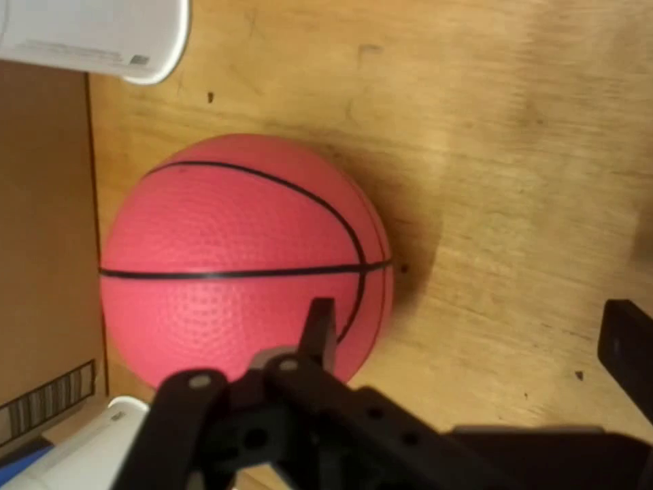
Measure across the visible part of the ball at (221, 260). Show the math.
Actual size ≈ 11.3 cm
Opposite edges: (101, 266), (391, 253)
Apparent size = sqrt((391 - 101)^2 + (266 - 253)^2) = 290 px
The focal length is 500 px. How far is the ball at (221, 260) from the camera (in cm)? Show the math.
Depth = focal length * actual size / apparent size = 500 * 11.3 / 290 = 19.5 cm
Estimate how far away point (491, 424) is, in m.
0.255
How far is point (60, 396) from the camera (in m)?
0.369
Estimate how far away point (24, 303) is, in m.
0.321
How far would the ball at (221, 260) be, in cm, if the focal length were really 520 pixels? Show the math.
Depth = focal length * actual size / apparent size = 520 * 11.3 / 290 = 20.3 cm
